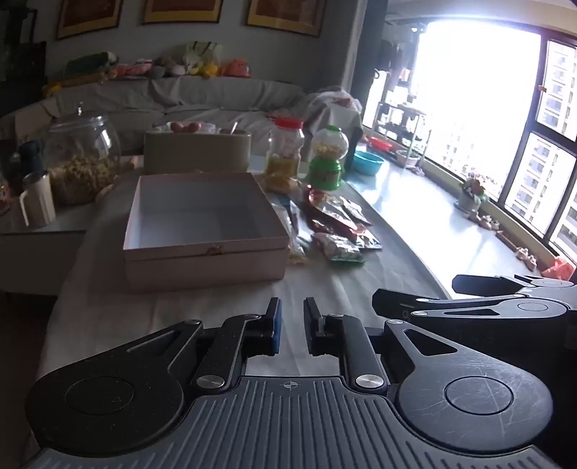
Seen from the camera, the spot at <92, 338> lies at a depth of 21cm.
In terms of distance to the camera, between the spot at <249, 87> and the spot at <415, 240> the larger belongs to the spot at <249, 87>.
Comparing how far the spot at <459, 149> and the spot at <225, 203> are from the camera, the nearer is the spot at <225, 203>.
